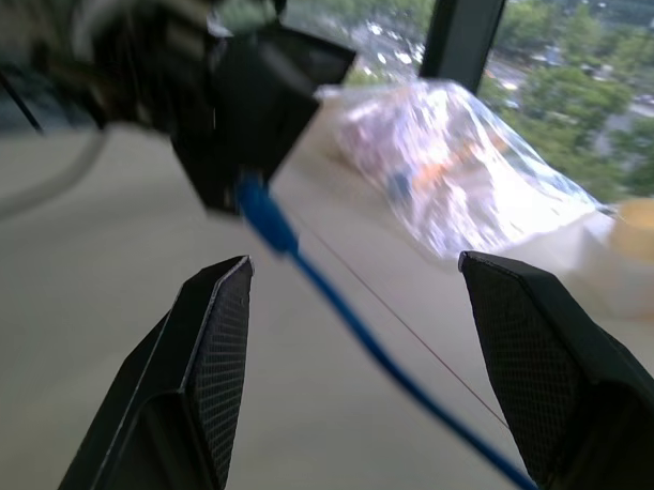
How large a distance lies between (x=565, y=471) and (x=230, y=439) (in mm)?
55

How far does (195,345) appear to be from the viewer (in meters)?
0.07

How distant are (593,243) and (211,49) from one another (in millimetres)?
387

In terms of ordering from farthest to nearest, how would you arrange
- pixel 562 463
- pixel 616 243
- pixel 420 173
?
1. pixel 420 173
2. pixel 616 243
3. pixel 562 463

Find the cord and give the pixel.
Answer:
(354, 321)

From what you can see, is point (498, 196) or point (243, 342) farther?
point (498, 196)

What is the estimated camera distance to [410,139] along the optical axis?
568 millimetres

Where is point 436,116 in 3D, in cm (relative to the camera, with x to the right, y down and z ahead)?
(15.1, -17.9, 58.7)

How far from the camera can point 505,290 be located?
81 mm

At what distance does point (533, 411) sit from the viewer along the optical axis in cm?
7.1

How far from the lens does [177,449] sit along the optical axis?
0.06 m

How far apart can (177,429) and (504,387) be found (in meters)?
0.06

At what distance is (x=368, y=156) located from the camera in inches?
21.31

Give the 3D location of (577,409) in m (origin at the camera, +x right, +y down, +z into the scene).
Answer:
(0.036, 0.024, 0.061)

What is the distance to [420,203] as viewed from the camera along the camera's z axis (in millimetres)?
492

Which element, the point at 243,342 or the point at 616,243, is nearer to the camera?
the point at 243,342

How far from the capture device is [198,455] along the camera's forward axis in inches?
2.50

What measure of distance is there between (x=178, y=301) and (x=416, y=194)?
0.46 meters
